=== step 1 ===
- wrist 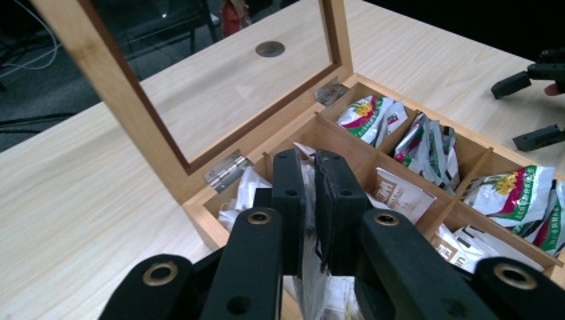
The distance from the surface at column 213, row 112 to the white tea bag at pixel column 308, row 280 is 172 millimetres.
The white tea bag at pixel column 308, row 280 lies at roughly 93 millimetres from the camera.
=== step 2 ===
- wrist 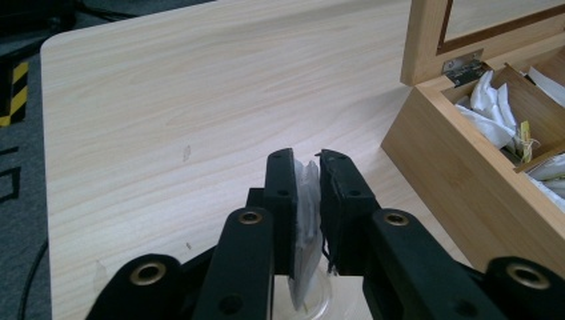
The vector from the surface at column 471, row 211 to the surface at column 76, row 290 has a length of 271 millimetres.
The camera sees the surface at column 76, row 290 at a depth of 193 millimetres.
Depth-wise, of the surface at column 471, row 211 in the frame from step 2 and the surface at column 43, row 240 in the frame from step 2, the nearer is the surface at column 471, row 211 in the frame from step 2.
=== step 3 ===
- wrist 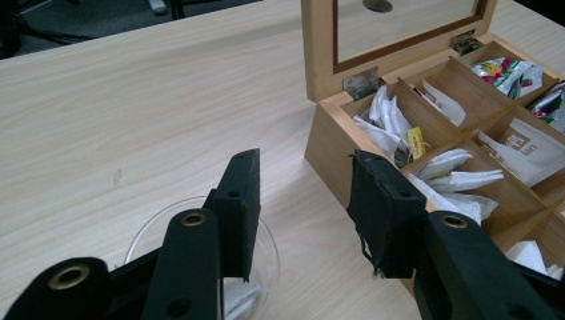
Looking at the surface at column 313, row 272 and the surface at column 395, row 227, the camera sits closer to the surface at column 395, row 227.
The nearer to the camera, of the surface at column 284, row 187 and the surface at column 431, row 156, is the surface at column 431, row 156.
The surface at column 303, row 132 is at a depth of 305 millimetres.
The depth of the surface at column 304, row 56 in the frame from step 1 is 283 millimetres.
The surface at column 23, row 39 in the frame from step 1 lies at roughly 1777 millimetres from the camera.
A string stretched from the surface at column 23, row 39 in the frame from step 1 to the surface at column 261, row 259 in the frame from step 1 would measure 2468 millimetres.
